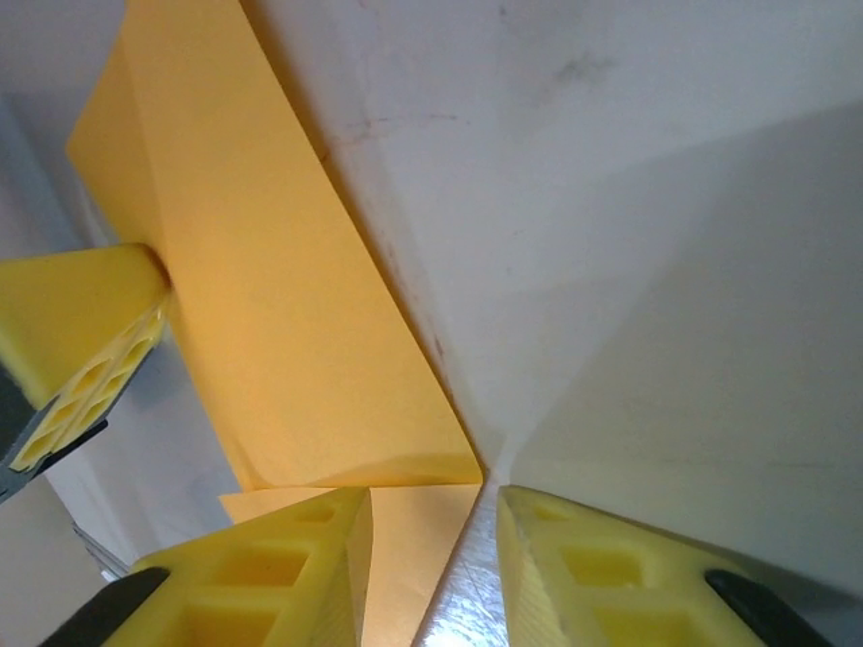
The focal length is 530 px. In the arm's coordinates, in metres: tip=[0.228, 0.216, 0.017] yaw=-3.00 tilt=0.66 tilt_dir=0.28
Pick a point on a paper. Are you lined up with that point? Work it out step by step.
Paper: pixel (190, 148)
Where the gripper would land if lowered vertically: (457, 490)
Gap right in the picture: about -0.065 m
Gap up in the picture: about 0.053 m
Picture right, in the arm's axes = (cos(yaw), sin(yaw)) = (cos(-3.00), sin(-3.00)) = (-0.990, -0.141)
Picture up, in the arm's axes = (-sin(yaw), cos(yaw)) = (0.141, -0.990)
Move = gap right * picture right + gap up * picture up = -0.065 * (-0.990, -0.141) + 0.053 * (0.141, -0.990) = (0.072, -0.043) m
Target = tip + move = (0.228, 0.216) + (0.072, -0.043) = (0.300, 0.173) m
Length of the move = sqrt(0.072^2 + (-0.043)^2) = 0.084 m
Lined up (within 0.02 m)? 0.084 >= 0.02, so no
